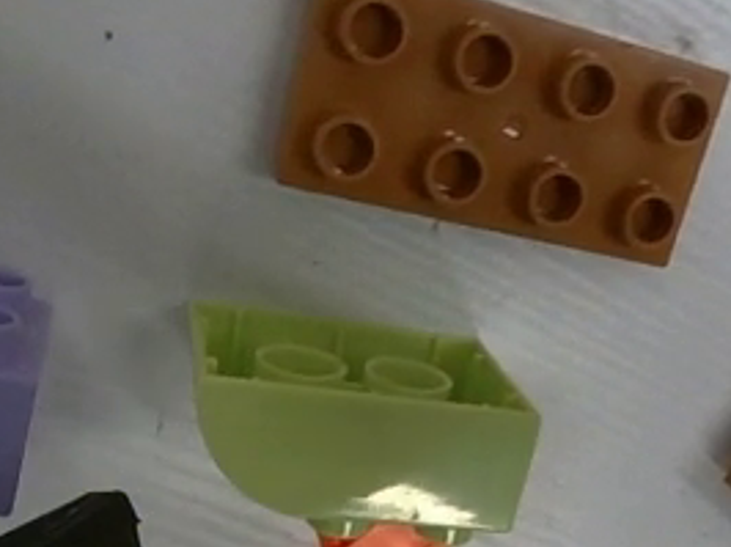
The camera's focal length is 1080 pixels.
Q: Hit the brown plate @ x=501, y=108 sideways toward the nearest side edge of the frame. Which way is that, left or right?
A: Right
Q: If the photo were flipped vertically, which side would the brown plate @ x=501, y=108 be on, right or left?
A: Right
